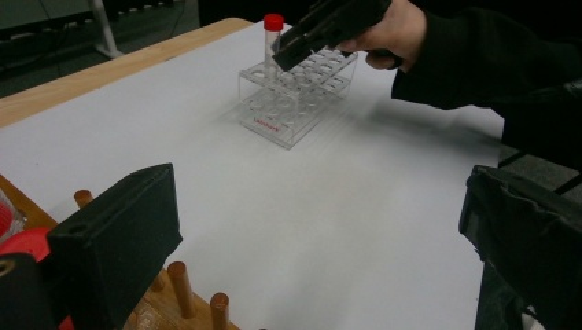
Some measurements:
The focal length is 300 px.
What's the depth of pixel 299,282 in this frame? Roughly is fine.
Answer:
Somewhere near 24 cm.
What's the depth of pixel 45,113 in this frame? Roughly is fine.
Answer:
Somewhere near 36 cm.
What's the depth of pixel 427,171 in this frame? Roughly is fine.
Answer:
Somewhere near 36 cm.
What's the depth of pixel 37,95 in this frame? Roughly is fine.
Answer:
Somewhere near 41 cm.
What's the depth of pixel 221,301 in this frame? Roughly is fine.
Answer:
Somewhere near 16 cm.
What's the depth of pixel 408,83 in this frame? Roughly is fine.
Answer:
Somewhere near 35 cm.
